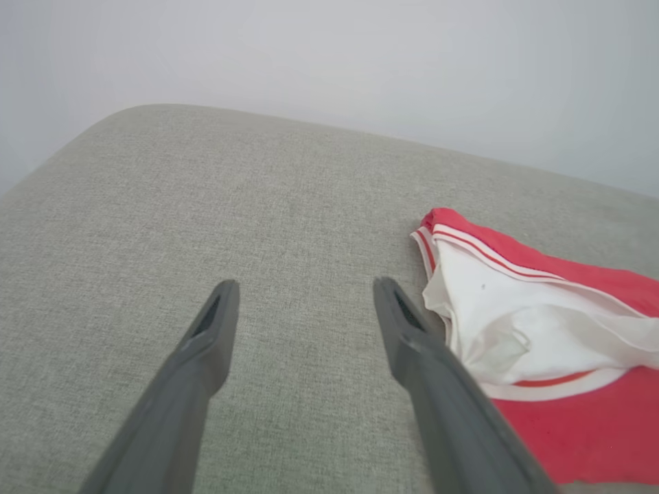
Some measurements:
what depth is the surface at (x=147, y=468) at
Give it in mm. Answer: I'd estimate 53 mm.
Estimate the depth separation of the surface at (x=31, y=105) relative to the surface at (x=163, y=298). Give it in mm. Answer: Around 316 mm deeper.
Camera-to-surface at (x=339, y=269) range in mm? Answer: It's about 236 mm away.
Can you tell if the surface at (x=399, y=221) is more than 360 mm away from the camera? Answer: no
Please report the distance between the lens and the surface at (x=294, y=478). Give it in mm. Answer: I'd estimate 160 mm.
